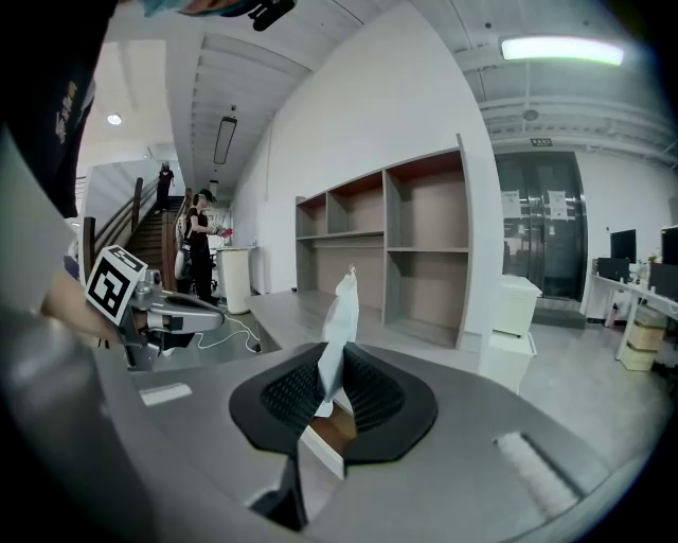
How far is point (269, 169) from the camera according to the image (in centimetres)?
161.6

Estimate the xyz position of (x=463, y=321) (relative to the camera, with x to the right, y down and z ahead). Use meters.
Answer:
(0.328, 0.147, 0.348)

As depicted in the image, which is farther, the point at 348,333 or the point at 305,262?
the point at 305,262

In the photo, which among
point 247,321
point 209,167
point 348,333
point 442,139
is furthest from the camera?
point 209,167

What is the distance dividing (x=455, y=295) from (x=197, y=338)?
5.532 ft

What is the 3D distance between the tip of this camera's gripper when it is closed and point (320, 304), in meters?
0.665

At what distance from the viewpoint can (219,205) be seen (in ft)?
12.097

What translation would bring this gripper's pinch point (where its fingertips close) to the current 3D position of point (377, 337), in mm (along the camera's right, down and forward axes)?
(123, 164, 348)

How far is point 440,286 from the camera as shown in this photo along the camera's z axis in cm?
49.5

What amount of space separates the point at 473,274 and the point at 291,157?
4.965 feet

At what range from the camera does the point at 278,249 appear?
1.483 m

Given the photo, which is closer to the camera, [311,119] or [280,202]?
[311,119]

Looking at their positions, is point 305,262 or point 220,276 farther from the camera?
point 220,276

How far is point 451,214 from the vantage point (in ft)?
1.466

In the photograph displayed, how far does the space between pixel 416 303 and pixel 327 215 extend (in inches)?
20.92

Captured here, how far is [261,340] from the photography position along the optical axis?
2.657 feet

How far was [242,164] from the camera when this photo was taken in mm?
2710

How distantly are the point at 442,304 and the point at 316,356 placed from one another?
555 mm

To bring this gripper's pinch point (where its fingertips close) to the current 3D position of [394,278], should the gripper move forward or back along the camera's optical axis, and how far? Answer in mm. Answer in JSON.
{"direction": "forward", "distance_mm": 450}

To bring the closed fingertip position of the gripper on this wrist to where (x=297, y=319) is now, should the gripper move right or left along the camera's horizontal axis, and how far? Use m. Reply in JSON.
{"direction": "left", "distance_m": 0.155}

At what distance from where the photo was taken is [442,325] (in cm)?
49.1

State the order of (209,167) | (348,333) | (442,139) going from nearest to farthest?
(348,333)
(442,139)
(209,167)

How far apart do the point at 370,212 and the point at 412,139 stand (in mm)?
355

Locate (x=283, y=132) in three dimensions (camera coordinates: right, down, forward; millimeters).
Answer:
(-596, -1430, 1357)

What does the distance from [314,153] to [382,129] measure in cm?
56.6

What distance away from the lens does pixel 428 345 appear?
1.282 ft

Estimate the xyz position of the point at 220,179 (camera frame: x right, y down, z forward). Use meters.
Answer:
(-2.926, -2.137, 3.133)
